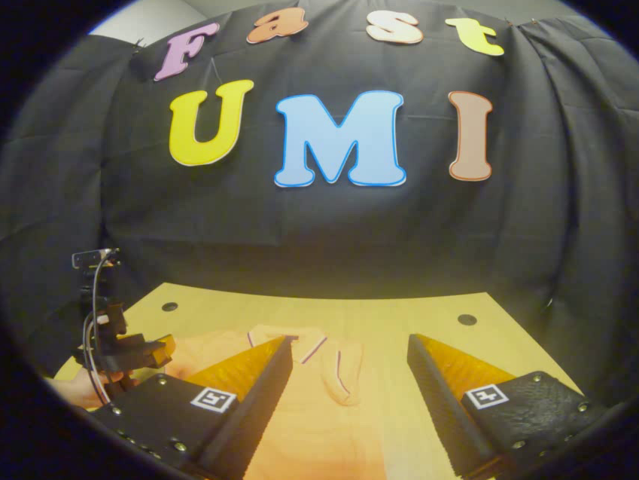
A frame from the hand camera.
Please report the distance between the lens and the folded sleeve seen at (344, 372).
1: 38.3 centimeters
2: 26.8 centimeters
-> 1: 38.3 centimeters
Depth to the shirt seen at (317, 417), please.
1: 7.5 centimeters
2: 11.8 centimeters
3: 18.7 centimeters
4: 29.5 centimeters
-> 4: 29.5 centimeters
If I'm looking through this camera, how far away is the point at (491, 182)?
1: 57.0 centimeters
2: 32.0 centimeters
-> 1: 57.0 centimeters
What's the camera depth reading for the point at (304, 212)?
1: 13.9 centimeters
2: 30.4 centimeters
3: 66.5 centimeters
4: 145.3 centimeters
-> 3: 66.5 centimeters
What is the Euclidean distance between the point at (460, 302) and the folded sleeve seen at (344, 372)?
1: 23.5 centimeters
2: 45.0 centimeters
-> 2: 45.0 centimeters
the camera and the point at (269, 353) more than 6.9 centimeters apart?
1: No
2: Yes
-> 2: Yes
